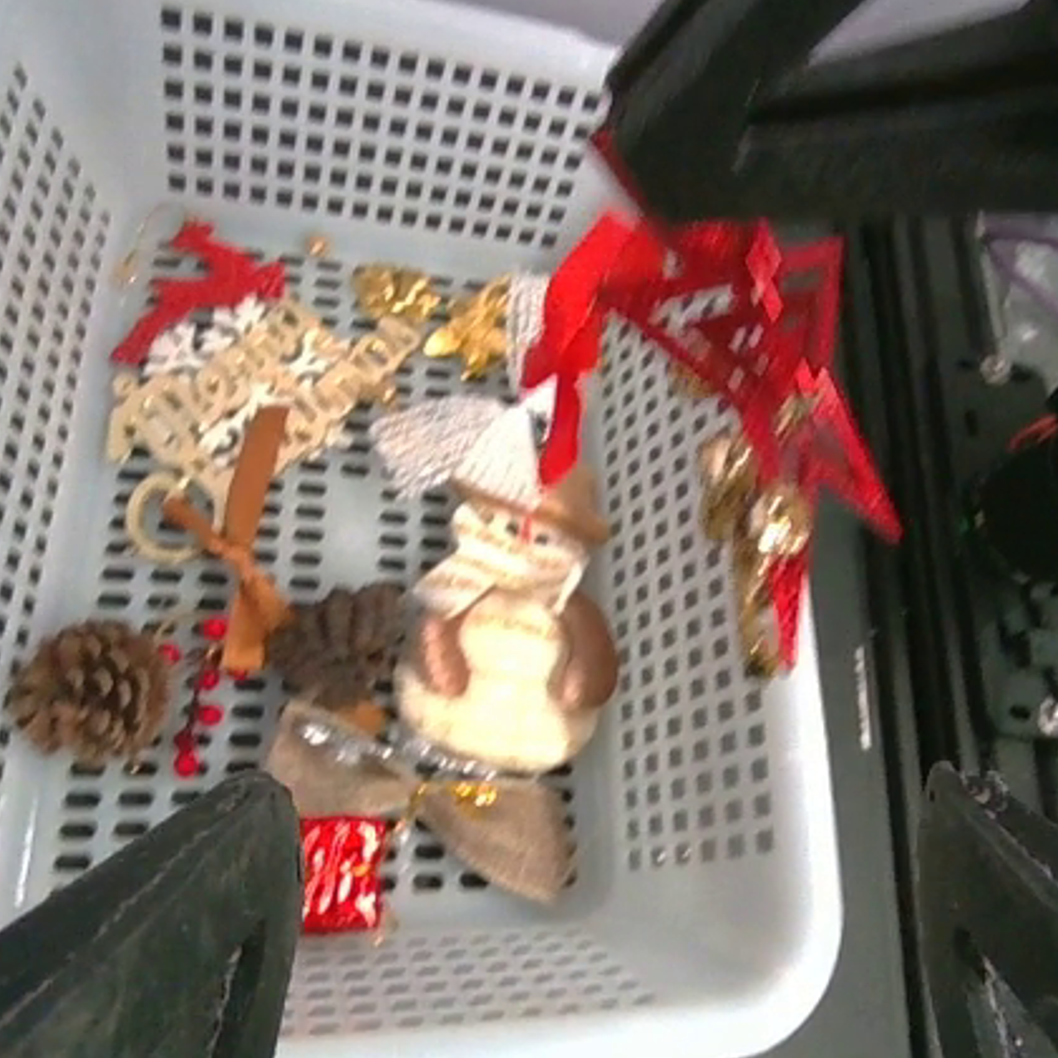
Query: Need depth of the red glittery ornament near (341, 845) from the camera. [cm]
Result: Somewhere near 29.8 cm.
Query: gripper aperture needed for the pine cone near (89, 699)? [cm]
Result: Around 4.2 cm across.
Query: If I'm looking through this camera, how far away is the pine cone near (89, 699)? [cm]
Result: Somewhere near 29.6 cm.
Query: what is distance between the pine cone near (89, 699) and the red glittery ornament near (341, 845)
[cm]
Result: Roughly 8.8 cm in a straight line.
